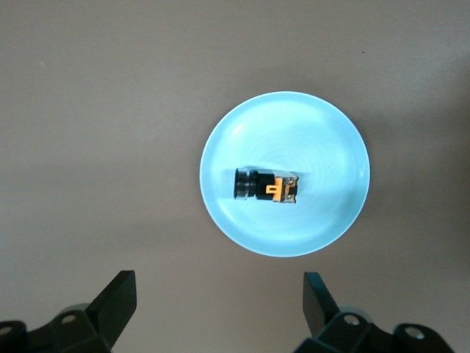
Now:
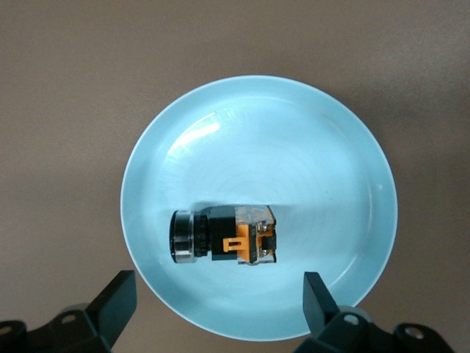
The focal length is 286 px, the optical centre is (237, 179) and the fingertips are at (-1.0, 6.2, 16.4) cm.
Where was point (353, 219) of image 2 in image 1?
[343, 185]
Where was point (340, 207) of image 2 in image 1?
[336, 177]
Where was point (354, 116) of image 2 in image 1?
[350, 122]
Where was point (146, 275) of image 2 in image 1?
[211, 209]
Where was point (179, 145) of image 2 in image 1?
[240, 129]
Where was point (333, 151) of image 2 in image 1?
[335, 142]
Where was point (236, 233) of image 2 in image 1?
[274, 182]
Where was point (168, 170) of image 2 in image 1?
[231, 144]
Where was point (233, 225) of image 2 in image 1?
[273, 178]
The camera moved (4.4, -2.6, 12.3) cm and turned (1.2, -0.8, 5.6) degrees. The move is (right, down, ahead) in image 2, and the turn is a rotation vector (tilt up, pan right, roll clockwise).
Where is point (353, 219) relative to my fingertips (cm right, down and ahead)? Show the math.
In image 1: (343, 185)
Lens distortion: small
Without the rotation = (343, 185) rotated by (-1.2, 0.8, -5.6) degrees = (348, 180)
Parallax in y = 180 - 219 = -39 px
Pixels from centre = 180 - 179 = 1 px
Depth = (focal length * move down - pixels from centre * move ahead) / parallax = (286 * (-2.6) - 1 * 12.3) / (-39) = (-743.6 - 12.3) / (-39) = -755.9 / (-39) = 19.4 cm
Right of the camera = (x - centre x) * depth / focal length = (353 - 237) * 19.4 / 286 = 7.9 cm
Down from the camera = (y - centre y) * depth / focal length = (219 - 179) * 19.4 / 286 = 2.7 cm
Offset = (right, down, depth) - fingertips = (7.9, 2.7, 19.4) - (-1.0, 6.2, 16.4) = (8.9, -3.5, 3.0) cm
Between the fingers? no
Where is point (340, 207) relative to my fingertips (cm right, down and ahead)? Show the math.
In image 1: (336, 177)
Lens distortion: small
Without the rotation = (336, 177) rotated by (-1.2, 0.8, -5.6) degrees = (340, 173)
Parallax in y = 173 - 207 = -34 px
Pixels from centre = 173 - 179 = -6 px
Depth = (focal length * move down - pixels from centre * move ahead) / parallax = (286 * (-2.6) - (-6) * 12.3) / (-34) = (-743.6 - (-73.8)) / (-34) = -669.8 / (-34) = 19.7 cm
Right of the camera = (x - centre x) * depth / focal length = (340 - 237) * 19.7 / 286 = 7.1 cm
Down from the camera = (y - centre y) * depth / focal length = (207 - 179) * 19.7 / 286 = 1.9 cm
Offset = (right, down, depth) - fingertips = (7.1, 1.9, 19.7) - (-1.0, 6.2, 16.4) = (8.1, -4.3, 3.3) cm
Between the fingers? no
